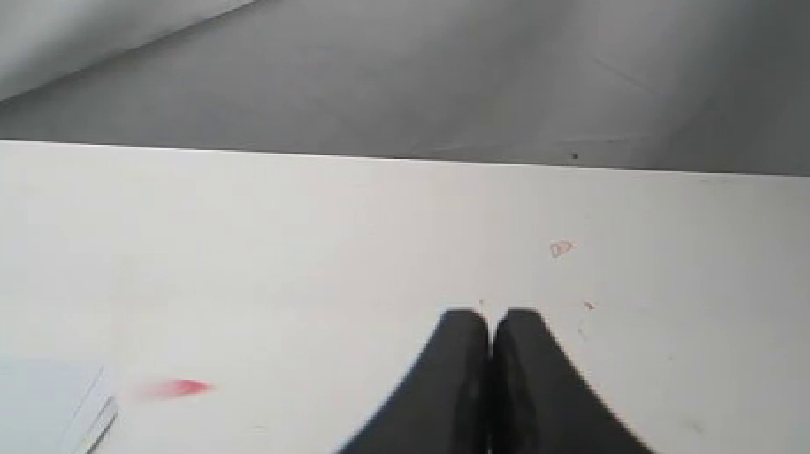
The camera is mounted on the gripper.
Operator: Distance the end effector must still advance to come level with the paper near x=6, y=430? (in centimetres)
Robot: Roughly 23.3 cm ahead of the tips.
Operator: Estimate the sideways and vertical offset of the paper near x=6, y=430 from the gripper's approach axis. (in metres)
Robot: Go 0.211 m left and 0.172 m down.
